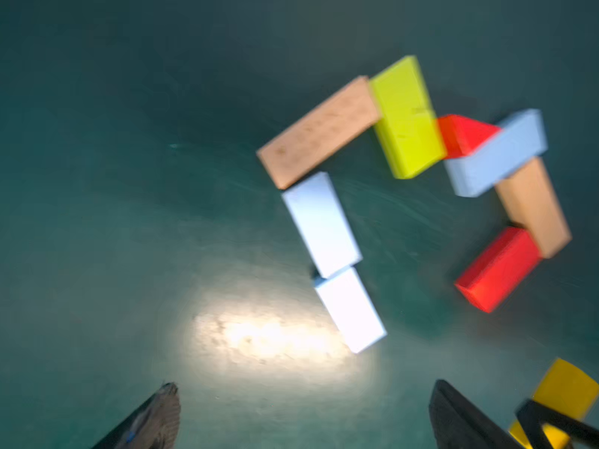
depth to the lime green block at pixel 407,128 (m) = 0.158
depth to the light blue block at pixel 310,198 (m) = 0.158
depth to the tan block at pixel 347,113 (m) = 0.150
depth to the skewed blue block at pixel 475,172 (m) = 0.171
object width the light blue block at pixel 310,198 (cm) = 3.1
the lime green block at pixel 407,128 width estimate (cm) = 3.6
